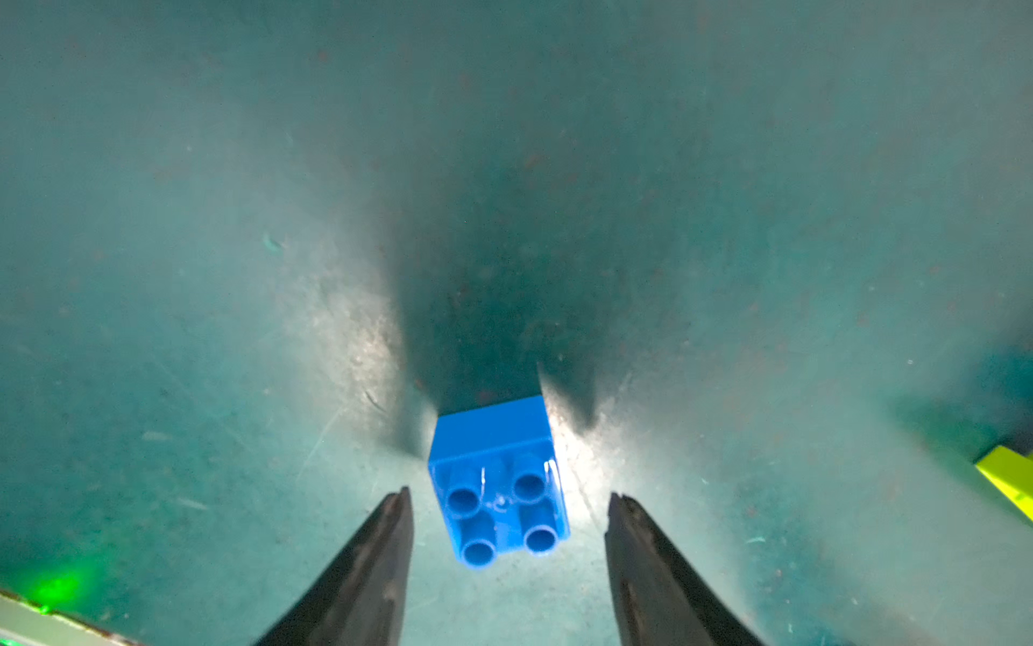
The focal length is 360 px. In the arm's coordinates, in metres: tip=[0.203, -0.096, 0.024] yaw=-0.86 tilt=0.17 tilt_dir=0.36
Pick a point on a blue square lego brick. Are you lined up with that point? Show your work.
Blue square lego brick: pixel (493, 454)
Where the gripper would land: (511, 518)
Offset right in the picture ~ -0.004 m
Offset up in the picture ~ 0.020 m
Picture right, in the arm's axes = (cos(yaw), sin(yaw)) = (cos(-0.86), sin(-0.86)) = (0.652, -0.758)
Picture up, in the arm's axes = (-sin(yaw), cos(yaw)) = (0.758, 0.652)
Move = offset right * picture right + offset up * picture up = -0.004 * (0.652, -0.758) + 0.020 * (0.758, 0.652) = (0.013, 0.016) m
Target = tip + move = (0.203, -0.096) + (0.013, 0.016) = (0.216, -0.080) m
Distance to move = sqrt(0.013**2 + 0.016**2) = 0.021 m
Lined up (within 0.02 m)? 0.021 >= 0.02, so no
